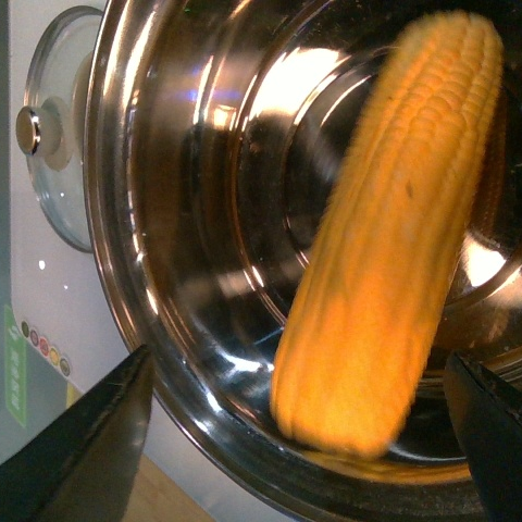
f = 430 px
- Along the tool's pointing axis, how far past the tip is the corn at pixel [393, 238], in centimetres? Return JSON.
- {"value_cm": 5.3}
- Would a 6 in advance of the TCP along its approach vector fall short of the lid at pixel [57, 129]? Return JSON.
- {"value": true}
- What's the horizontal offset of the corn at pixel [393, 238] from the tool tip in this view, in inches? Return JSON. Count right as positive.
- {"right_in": 1.4}
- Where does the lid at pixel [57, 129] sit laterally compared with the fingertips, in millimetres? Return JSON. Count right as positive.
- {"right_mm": -204}
